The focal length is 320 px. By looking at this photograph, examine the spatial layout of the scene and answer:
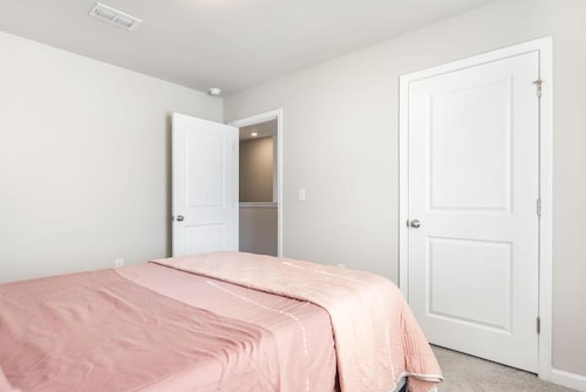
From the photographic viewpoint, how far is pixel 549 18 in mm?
2024

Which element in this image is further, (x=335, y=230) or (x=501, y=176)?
(x=335, y=230)

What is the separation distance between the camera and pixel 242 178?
6673mm

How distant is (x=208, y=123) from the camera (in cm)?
363

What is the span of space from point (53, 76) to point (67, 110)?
29cm

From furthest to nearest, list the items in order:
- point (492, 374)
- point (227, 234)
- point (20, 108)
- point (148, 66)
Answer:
point (227, 234), point (148, 66), point (20, 108), point (492, 374)

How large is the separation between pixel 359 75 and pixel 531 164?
58.9 inches

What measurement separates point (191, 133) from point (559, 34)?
308 cm

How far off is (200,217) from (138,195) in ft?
2.20

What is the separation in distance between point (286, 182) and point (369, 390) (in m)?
2.33

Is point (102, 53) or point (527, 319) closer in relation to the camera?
point (527, 319)

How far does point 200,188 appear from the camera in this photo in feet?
11.6

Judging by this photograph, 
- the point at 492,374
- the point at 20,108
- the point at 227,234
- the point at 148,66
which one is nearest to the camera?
the point at 492,374

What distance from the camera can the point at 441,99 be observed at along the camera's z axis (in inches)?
95.5

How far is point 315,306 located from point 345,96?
86.8 inches

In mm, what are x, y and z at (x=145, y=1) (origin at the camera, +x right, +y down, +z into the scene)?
(-977, -1283, 2127)

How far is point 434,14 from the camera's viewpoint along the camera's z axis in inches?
92.5

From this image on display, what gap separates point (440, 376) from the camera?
5.02ft

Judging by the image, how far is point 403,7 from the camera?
2254mm

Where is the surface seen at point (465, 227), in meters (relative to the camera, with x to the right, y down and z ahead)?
(1.22, 0.22, 2.32)

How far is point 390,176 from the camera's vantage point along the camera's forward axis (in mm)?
2680

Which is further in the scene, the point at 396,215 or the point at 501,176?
the point at 396,215

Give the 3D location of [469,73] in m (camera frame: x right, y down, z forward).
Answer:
(1.23, -0.86, 2.31)
